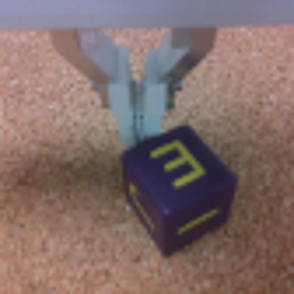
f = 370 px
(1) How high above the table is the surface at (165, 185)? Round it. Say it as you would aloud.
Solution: Four centimetres
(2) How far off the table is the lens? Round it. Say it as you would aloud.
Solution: Fifteen centimetres
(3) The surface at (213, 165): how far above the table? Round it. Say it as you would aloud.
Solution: Four centimetres
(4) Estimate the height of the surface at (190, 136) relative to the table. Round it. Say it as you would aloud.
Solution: Four centimetres
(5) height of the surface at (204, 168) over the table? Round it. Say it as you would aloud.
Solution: Four centimetres
